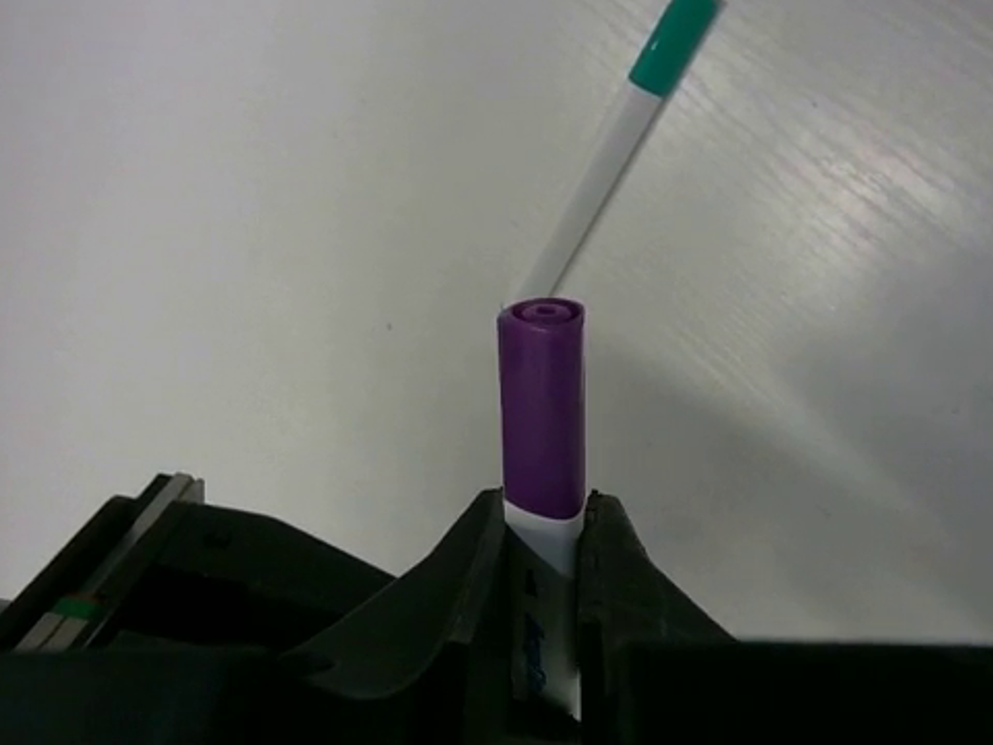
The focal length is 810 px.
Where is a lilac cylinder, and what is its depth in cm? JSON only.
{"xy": [540, 332], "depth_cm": 10.5}
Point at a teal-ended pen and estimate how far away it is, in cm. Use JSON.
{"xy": [673, 42], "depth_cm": 23.7}
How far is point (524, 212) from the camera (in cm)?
28.0
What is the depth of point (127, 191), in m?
0.39
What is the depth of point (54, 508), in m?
0.51
